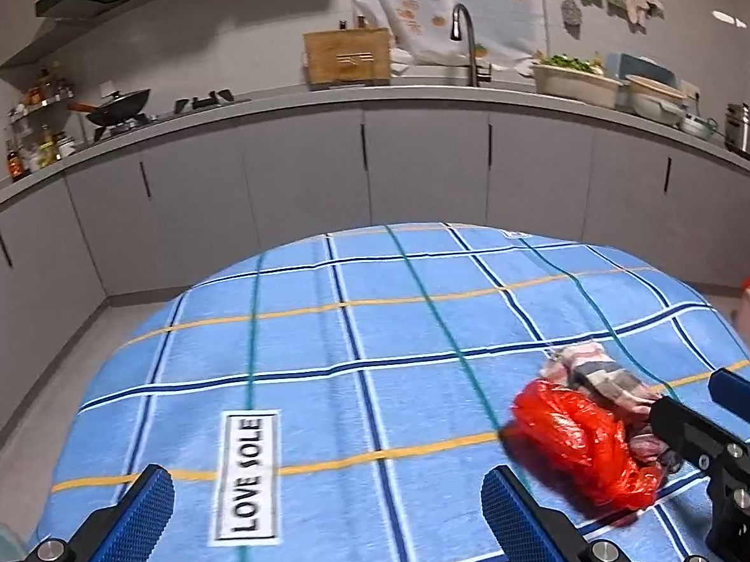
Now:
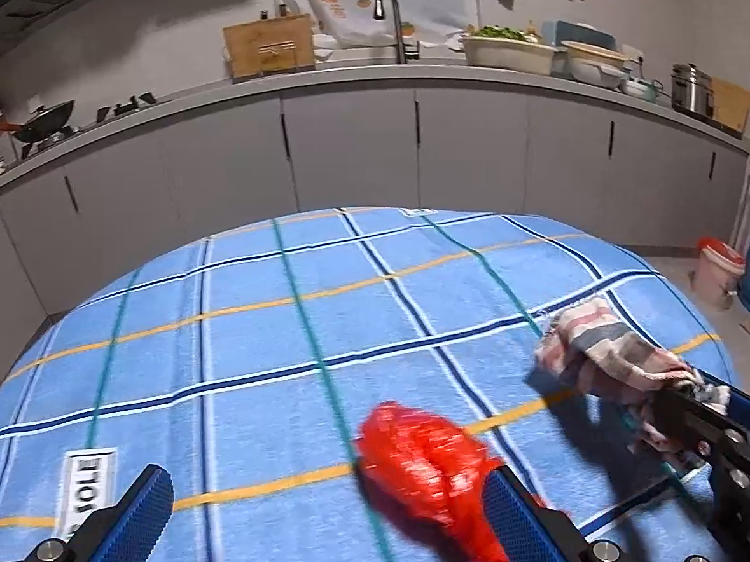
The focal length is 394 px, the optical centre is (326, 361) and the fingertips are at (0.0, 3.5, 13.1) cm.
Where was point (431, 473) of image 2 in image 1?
[577, 430]
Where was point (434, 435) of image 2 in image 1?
[577, 402]
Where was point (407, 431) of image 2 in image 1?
[558, 398]
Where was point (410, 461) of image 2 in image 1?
[563, 419]
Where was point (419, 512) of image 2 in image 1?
[560, 466]
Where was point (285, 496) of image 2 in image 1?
[448, 454]
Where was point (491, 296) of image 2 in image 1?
[584, 313]
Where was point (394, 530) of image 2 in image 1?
[535, 482]
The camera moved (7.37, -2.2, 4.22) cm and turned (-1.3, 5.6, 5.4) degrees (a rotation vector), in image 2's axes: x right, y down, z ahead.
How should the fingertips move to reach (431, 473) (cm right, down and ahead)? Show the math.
Match in image 1: (577, 430)
Lens distortion: too large to triangulate
Estimated depth ≈ 14.1 cm
Right of the camera ≈ 4.0 cm
Down from the camera ≈ 4.3 cm
From the fingertips = (right, down, depth) - fingertips = (4.0, 4.3, 14.1) - (0.0, 3.5, 13.1) = (4.0, 0.8, 1.0) cm
If I closed now, would that point be between the fingertips? maybe
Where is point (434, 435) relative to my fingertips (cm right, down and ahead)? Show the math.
Match in image 1: (577, 402)
Lens distortion: too large to triangulate
Estimated depth ≈ 14.8 cm
Right of the camera ≈ 4.2 cm
Down from the camera ≈ 2.9 cm
From the fingertips = (right, down, depth) - fingertips = (4.2, 2.9, 14.8) - (0.0, 3.5, 13.1) = (4.2, -0.6, 1.7) cm
If I closed now, would that point be between the fingertips? no
